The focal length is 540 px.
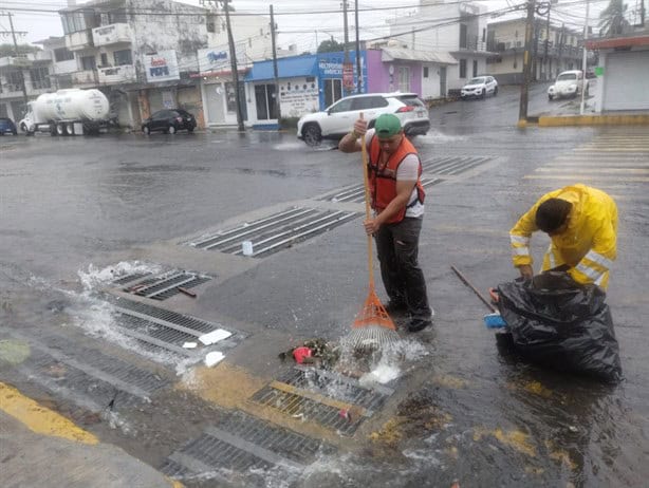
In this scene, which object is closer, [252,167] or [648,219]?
[648,219]

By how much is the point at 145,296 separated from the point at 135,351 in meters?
1.22

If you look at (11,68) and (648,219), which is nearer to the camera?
(648,219)

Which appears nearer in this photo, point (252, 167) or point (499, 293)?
point (499, 293)

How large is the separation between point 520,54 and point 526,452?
52914 millimetres

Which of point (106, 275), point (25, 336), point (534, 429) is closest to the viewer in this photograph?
point (534, 429)

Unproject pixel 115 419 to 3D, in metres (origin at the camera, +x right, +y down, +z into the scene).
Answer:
(-1.26, 1.06, 3.24)

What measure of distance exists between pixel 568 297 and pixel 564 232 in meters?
0.39

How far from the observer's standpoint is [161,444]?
300cm

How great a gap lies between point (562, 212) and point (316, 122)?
53.5 ft

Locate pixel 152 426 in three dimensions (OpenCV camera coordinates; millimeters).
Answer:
(-1017, 1079, 3172)

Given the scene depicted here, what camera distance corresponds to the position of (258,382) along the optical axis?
3584 millimetres

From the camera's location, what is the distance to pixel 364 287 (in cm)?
518

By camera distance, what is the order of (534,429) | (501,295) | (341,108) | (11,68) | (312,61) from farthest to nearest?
(11,68)
(312,61)
(341,108)
(501,295)
(534,429)

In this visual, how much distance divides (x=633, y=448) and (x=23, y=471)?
310cm

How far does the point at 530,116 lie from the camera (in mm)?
22984

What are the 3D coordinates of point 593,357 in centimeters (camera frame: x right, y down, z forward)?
(162, 68, 322)

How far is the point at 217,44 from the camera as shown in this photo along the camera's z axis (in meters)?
39.4

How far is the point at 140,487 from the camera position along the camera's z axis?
254 centimetres

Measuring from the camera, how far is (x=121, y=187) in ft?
39.2

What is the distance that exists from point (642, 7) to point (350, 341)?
31.5 m

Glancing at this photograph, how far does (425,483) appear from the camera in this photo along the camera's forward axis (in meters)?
2.59

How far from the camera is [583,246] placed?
326 centimetres
